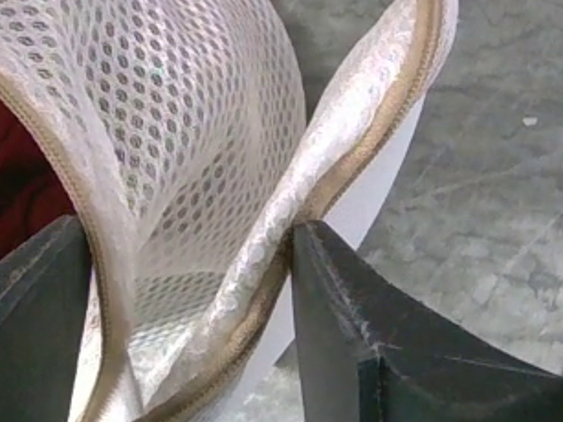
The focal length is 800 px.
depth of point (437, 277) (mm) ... 279
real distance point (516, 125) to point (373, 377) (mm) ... 207
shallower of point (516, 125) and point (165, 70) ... point (165, 70)
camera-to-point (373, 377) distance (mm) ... 79
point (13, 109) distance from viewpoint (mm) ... 147
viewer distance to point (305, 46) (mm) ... 282
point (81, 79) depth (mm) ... 163
